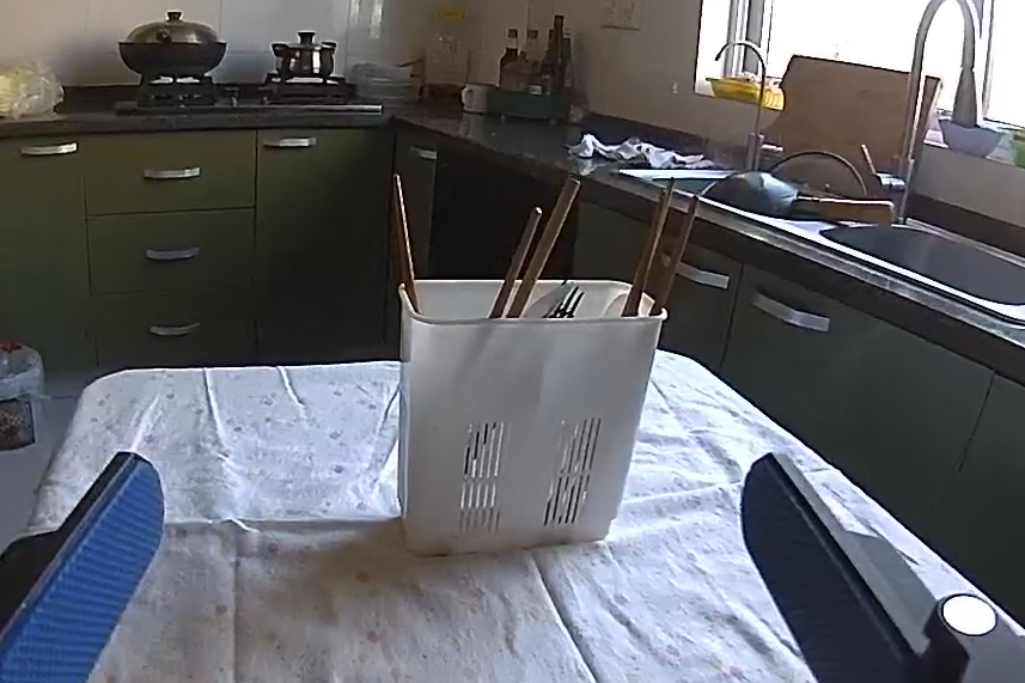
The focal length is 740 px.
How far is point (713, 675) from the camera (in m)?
0.33
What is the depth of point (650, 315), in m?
0.40
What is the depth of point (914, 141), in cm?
111.0
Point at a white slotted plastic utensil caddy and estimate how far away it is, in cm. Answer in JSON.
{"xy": [518, 414], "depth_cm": 39.9}
